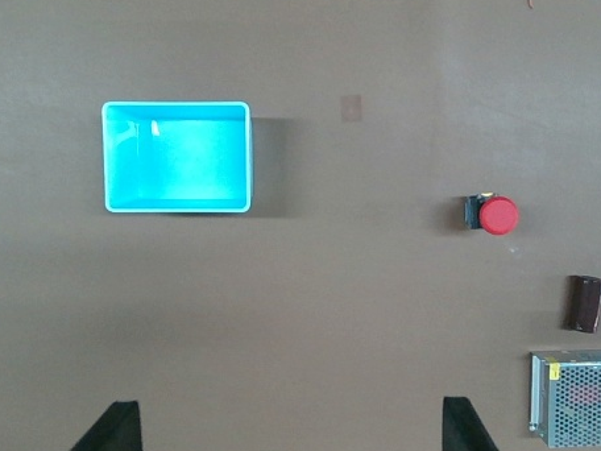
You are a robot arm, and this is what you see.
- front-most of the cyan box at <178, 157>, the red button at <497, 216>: The red button
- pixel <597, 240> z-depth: 571 mm
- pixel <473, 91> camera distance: 559 mm
